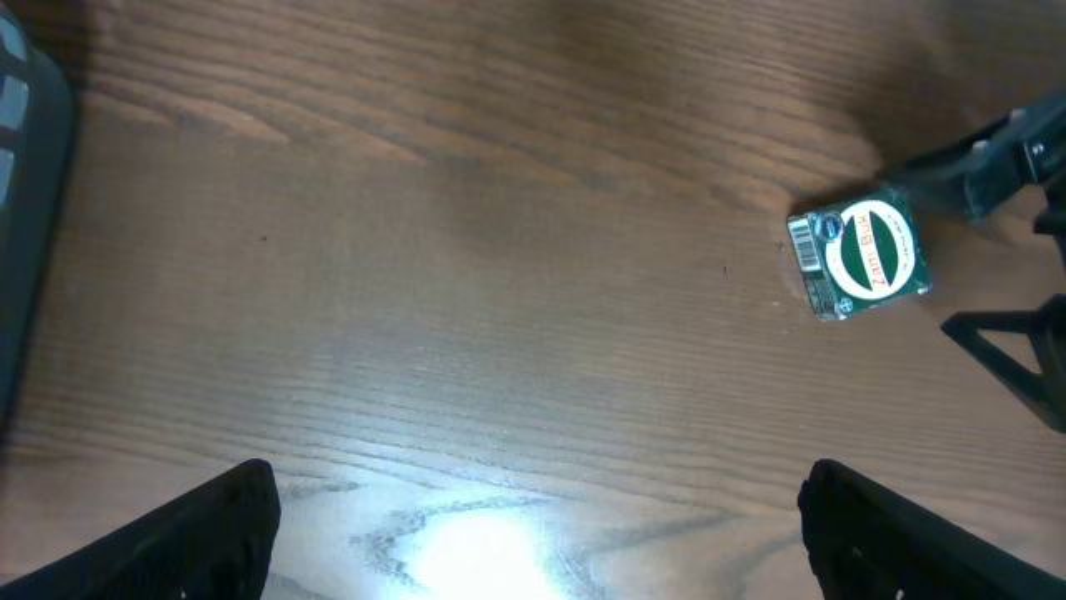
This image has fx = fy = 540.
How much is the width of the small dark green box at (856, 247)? ~6.8 cm
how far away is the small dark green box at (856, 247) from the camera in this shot ~30.8 cm
